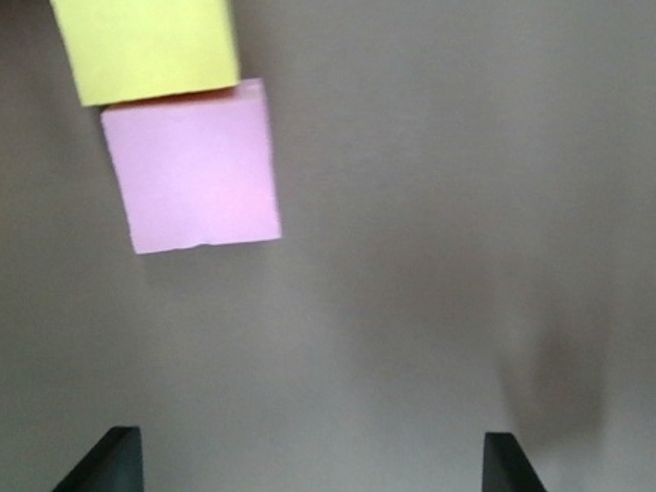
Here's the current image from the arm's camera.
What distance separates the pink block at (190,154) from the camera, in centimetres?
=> 23.0 cm
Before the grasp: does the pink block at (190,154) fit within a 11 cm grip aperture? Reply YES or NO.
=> YES
